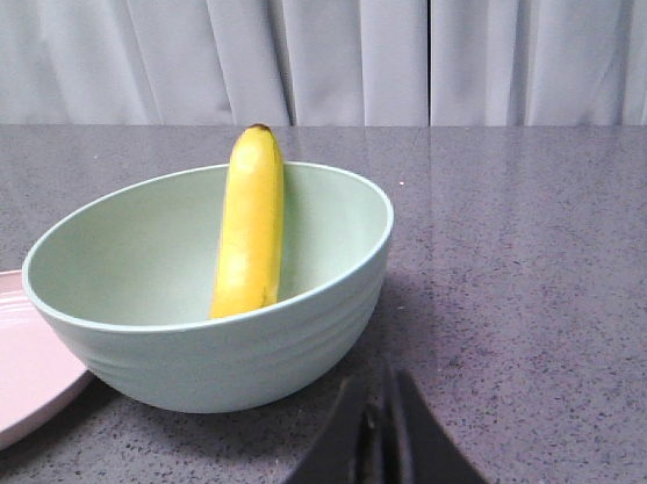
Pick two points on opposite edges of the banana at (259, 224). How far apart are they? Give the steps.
True size ≈ 3.7 cm
Opposite edges: (223, 219), (282, 227)
Size in pixels = sqrt((282 - 223)^2 + (227 - 219)^2) = 60 px
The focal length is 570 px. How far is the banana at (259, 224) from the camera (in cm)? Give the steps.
Depth = focal length * true size / size in pixels = 570 * 3.7 / 60 = 35.1 cm
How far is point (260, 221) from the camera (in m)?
0.358
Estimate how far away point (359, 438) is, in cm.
8.8
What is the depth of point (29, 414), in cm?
30.1
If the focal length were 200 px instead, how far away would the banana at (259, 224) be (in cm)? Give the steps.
Depth = focal length * true size / size in pixels = 200 * 3.7 / 60 = 12.3 cm
